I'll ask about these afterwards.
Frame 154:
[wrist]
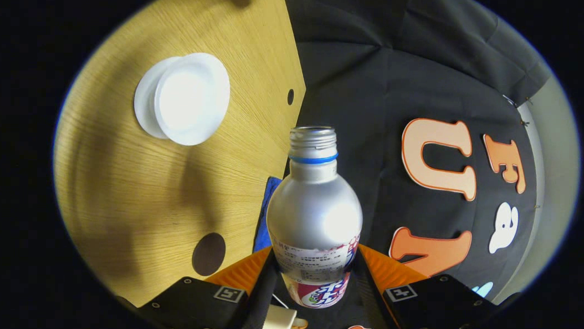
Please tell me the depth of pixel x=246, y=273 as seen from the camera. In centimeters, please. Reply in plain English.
Approximately 9.0 centimeters.
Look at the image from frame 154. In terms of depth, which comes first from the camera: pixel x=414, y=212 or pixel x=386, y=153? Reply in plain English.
Going with pixel x=414, y=212.
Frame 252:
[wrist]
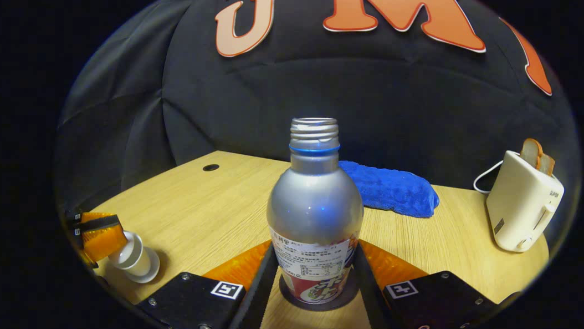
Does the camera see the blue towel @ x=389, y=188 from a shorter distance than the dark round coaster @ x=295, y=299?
No
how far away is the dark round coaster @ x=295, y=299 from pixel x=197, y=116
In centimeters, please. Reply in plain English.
Estimated: 60.7 centimeters.
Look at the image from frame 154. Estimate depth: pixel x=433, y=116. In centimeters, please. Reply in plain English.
Depth: 38.5 centimeters.
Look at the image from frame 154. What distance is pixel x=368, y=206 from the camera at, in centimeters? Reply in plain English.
Somewhere near 41.8 centimeters.
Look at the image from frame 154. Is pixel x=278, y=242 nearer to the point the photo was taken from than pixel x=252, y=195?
Yes
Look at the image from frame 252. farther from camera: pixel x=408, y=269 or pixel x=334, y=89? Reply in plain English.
Probably pixel x=334, y=89.
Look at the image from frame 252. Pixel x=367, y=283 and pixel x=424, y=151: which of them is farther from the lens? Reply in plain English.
pixel x=424, y=151
